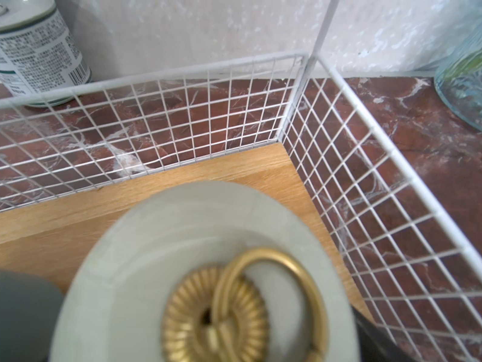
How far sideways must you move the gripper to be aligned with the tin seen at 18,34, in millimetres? left 158 mm
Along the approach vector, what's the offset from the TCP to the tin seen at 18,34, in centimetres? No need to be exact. 12 cm
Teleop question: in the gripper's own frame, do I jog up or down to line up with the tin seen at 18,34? up
